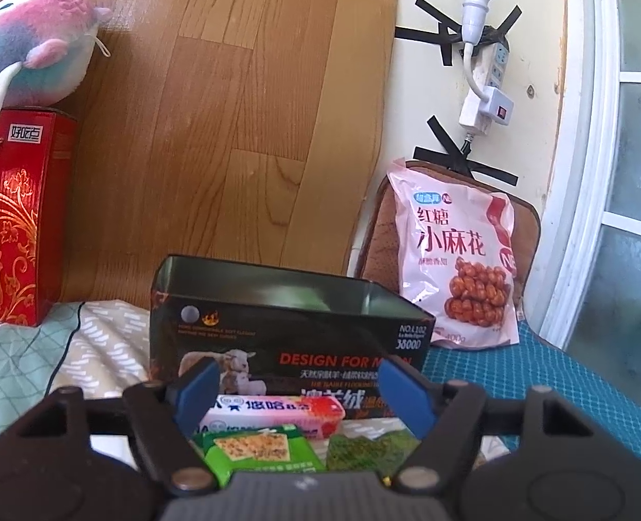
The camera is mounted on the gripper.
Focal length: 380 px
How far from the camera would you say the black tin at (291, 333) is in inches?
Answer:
9
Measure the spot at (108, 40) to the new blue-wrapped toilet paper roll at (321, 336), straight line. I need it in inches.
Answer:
Not found.
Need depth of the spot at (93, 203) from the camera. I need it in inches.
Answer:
15
